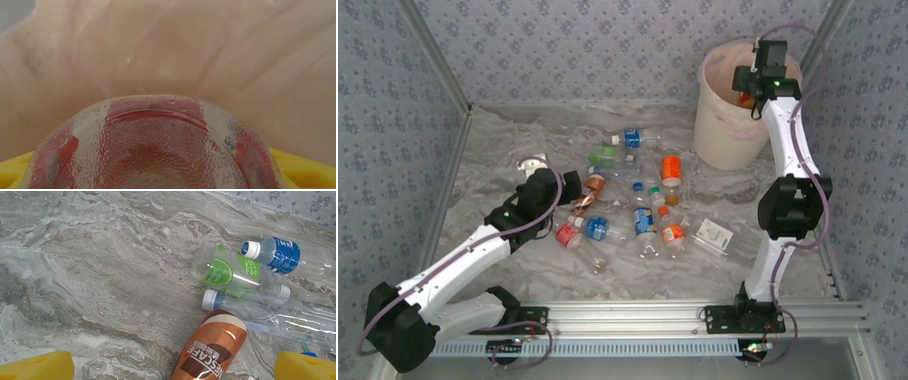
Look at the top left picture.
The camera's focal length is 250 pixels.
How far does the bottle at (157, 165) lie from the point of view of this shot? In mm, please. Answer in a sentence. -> The bottle at (157, 165) sits about 65 mm away.
